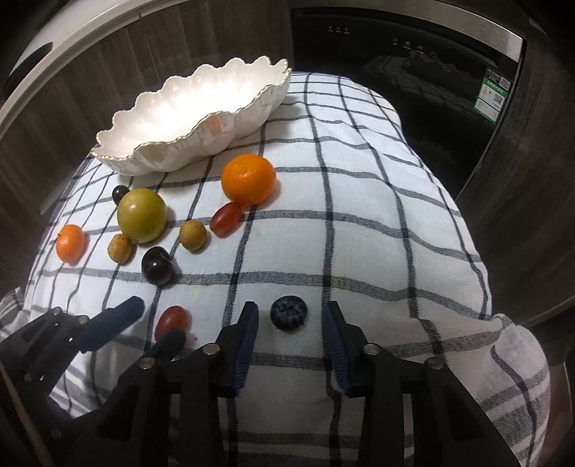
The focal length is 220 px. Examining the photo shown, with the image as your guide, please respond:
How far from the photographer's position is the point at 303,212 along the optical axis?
0.170m

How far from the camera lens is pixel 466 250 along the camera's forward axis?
0.447ft

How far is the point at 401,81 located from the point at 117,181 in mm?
528

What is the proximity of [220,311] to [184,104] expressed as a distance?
14.11 inches

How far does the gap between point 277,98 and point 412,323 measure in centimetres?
23.2

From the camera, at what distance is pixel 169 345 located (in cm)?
10.3

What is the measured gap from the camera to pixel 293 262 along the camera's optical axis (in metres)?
0.150

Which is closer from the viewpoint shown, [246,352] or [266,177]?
[246,352]

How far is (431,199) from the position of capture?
16.3 centimetres

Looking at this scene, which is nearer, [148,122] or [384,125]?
[384,125]

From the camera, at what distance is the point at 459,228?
15.0cm

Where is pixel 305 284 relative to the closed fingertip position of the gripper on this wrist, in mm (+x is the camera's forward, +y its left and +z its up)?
(12, -8, 13)

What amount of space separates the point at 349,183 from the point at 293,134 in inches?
3.95

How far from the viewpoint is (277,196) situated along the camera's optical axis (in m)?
0.182

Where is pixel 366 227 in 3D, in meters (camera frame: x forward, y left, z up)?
(0.157, -0.056, 0.015)

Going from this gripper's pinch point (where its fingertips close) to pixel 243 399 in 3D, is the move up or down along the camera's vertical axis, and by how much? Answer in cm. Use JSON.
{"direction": "down", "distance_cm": 5.2}

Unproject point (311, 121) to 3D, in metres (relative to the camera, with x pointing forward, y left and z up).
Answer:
(0.238, -0.025, 0.153)

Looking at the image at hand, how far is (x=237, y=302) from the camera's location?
139 mm

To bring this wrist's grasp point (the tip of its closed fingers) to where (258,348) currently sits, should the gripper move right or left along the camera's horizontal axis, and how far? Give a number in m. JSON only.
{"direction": "left", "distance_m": 0.020}

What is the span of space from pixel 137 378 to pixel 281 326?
84mm

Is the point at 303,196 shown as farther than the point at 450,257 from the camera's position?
Yes

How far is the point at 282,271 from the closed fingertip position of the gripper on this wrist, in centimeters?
2.9

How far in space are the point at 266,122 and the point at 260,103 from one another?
8.2cm

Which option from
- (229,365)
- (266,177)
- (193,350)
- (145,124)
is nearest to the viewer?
(229,365)

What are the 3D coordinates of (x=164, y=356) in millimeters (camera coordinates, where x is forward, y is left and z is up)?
(95, 68, -58)

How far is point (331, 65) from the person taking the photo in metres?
0.416

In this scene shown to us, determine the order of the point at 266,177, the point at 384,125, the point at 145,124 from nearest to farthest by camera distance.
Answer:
the point at 266,177 < the point at 384,125 < the point at 145,124
